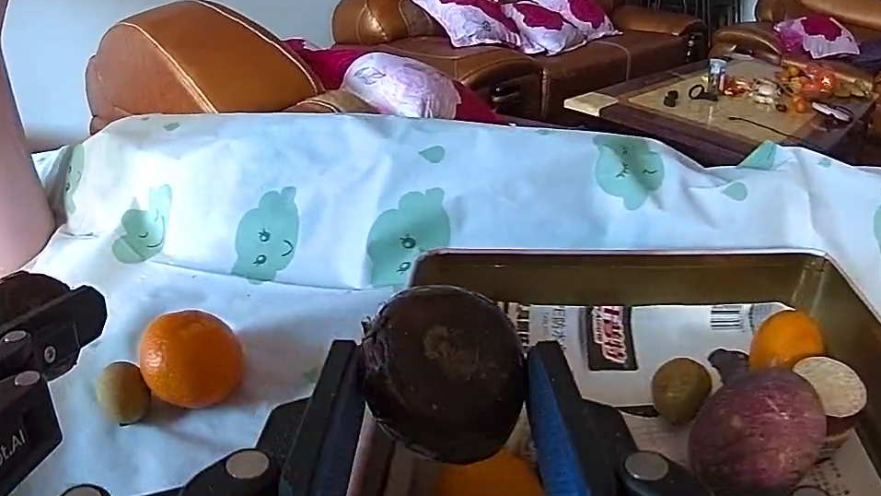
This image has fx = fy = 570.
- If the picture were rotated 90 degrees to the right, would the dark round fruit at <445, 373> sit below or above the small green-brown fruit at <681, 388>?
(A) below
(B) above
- B
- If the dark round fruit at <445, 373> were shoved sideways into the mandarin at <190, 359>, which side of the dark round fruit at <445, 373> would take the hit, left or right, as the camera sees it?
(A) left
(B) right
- A
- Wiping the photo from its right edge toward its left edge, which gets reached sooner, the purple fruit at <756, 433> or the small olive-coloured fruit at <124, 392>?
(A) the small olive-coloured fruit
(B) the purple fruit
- B
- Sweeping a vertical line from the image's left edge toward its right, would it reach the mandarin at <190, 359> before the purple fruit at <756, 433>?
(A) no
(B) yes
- B
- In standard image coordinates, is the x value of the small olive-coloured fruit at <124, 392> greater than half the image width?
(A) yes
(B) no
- B
